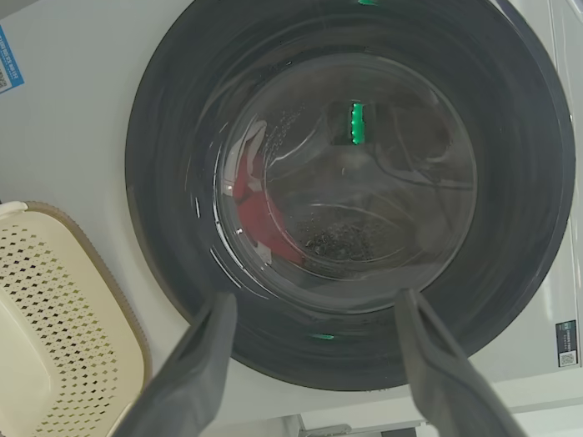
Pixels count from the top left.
depth reading for the surface at <454, 32> - 30 cm
viewer distance to the door at <173, 148> - 37 cm
lens-to-surface at <425, 144> distance - 38 cm
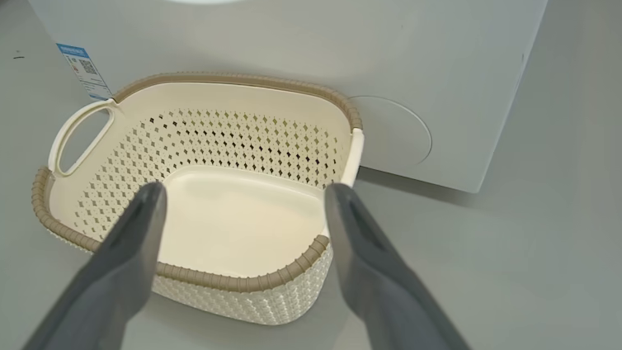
depth reading for the basket at <237, 281> - 25 cm
viewer distance to the little blue sticker at <82, 68> - 46 cm
lens-to-surface at <406, 123> distance - 35 cm
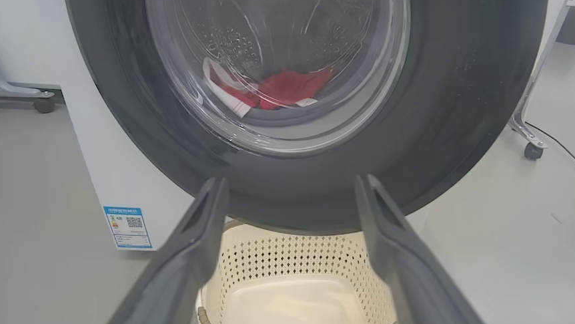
depth reading for the surface at <218, 97> - 37 cm
viewer distance to the clothes at <289, 87> - 42 cm
lens-to-surface at <529, 316> distance - 53 cm
